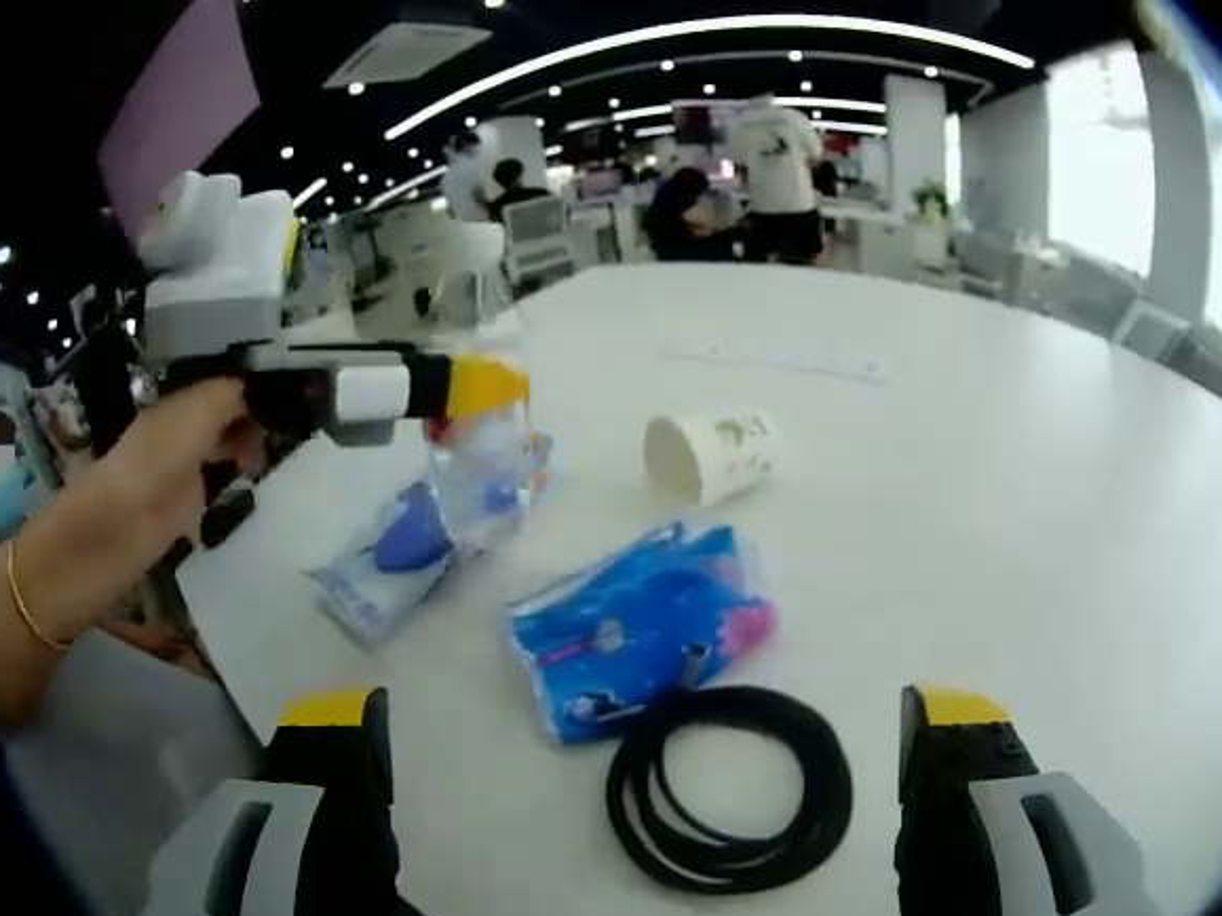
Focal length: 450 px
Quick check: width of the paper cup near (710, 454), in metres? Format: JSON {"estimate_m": 0.054}
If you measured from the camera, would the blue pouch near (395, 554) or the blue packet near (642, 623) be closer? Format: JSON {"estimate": "blue packet"}
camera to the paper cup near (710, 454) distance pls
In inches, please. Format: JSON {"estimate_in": 10.3}
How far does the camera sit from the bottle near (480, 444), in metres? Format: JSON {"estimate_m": 0.207}
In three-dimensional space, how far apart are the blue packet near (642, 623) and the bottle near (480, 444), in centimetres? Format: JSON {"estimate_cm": 12.0}
